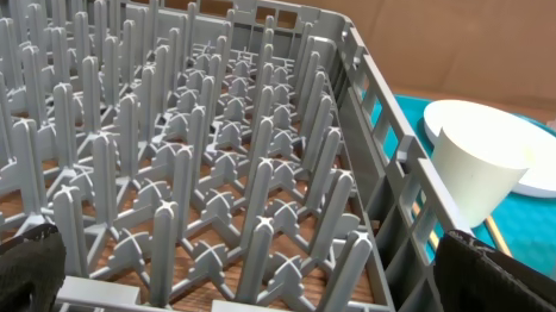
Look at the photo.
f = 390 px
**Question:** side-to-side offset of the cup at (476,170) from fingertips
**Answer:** 18.2 cm to the right

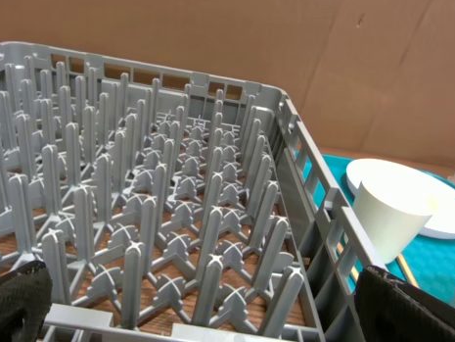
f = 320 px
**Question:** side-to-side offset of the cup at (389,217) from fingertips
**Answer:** 18.2 cm to the right

